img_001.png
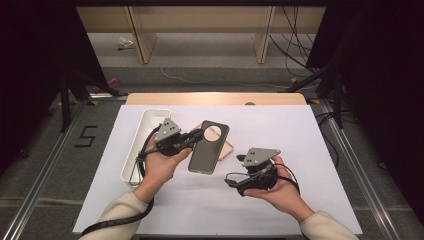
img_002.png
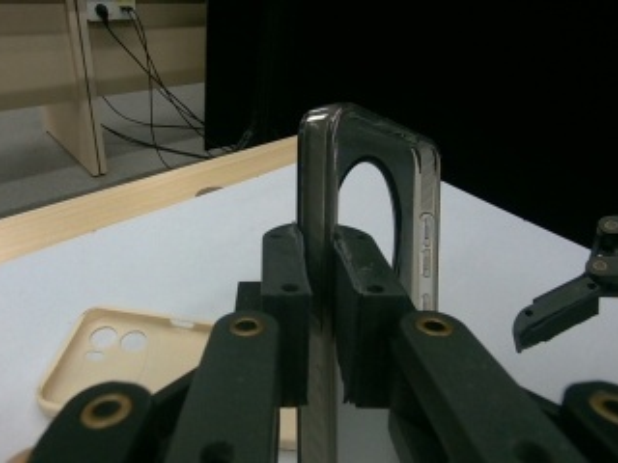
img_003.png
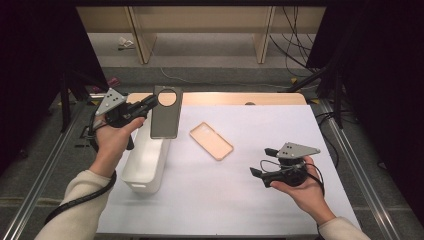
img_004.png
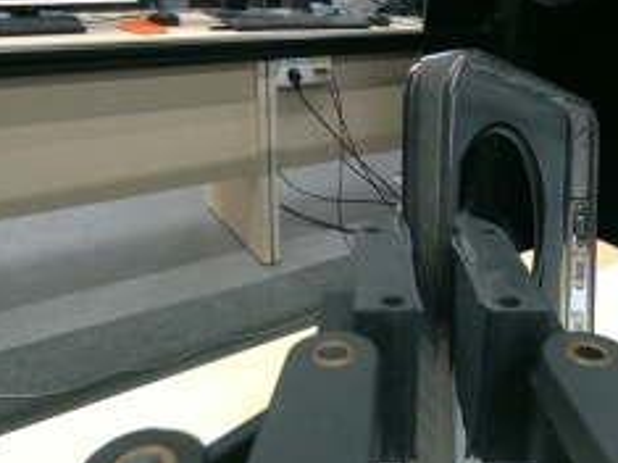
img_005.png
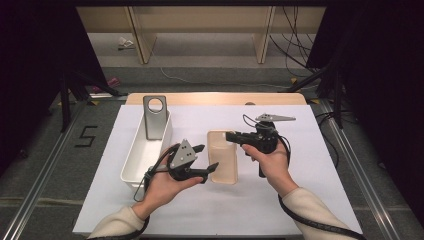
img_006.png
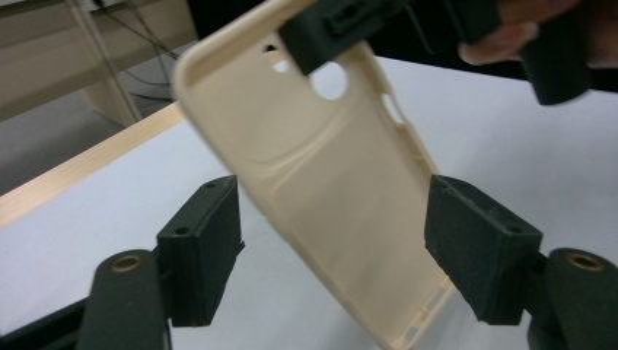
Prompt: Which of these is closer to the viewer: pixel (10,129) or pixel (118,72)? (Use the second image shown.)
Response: pixel (118,72)

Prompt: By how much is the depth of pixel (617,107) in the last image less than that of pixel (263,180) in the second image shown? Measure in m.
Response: 0.15m

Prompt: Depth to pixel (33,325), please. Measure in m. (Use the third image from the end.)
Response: 1.70m

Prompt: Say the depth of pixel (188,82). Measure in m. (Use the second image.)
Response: 1.73m

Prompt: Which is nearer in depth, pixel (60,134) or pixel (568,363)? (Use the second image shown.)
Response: pixel (568,363)

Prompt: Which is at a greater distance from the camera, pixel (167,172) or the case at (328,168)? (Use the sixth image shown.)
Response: pixel (167,172)

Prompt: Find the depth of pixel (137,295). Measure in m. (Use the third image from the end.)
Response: 1.81m

